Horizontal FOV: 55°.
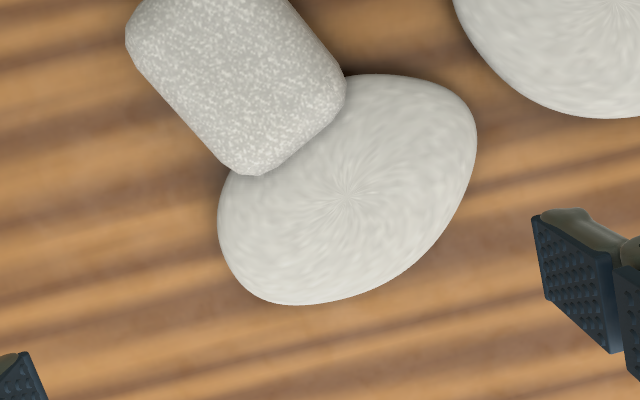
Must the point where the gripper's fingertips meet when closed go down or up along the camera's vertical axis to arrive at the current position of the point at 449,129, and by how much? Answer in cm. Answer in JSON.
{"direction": "up", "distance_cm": 7.5}

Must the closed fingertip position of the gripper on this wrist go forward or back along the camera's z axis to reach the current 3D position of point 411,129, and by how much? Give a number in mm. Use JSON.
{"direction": "forward", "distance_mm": 192}

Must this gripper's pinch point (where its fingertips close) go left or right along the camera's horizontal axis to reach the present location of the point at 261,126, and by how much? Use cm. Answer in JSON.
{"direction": "left", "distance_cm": 2.4}

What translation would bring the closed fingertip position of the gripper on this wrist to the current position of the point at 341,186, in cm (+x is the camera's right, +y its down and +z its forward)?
(2.1, -4.1, 19.4)

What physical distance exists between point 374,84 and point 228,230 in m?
0.124

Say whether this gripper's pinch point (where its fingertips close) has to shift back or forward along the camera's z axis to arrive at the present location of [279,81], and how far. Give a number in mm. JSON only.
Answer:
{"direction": "forward", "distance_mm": 163}

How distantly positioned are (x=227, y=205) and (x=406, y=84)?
0.423ft

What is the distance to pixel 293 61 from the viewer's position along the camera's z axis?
0.329 meters

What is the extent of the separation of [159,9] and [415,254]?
20.7 centimetres

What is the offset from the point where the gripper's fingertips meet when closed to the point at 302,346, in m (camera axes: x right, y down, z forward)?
(-0.004, 0.068, 0.255)

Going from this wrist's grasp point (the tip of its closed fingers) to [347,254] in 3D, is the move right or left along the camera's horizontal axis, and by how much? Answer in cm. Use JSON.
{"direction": "right", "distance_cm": 2.5}

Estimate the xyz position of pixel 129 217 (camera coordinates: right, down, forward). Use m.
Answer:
(-0.123, 0.011, 0.395)

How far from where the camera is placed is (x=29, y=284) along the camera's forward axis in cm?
40.2

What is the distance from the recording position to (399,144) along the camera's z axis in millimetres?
359

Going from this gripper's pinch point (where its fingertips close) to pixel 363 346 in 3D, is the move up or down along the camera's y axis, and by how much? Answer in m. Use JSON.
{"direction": "down", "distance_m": 0.068}

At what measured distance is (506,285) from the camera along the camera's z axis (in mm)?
419

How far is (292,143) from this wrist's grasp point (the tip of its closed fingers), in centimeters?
19.1

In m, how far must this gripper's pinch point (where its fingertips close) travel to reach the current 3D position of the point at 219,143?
0.192

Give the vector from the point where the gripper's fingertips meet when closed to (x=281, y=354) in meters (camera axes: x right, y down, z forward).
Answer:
(-0.018, 0.073, 0.256)

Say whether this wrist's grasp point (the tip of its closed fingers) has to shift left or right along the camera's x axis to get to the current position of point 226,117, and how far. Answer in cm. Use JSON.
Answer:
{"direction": "left", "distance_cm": 4.3}
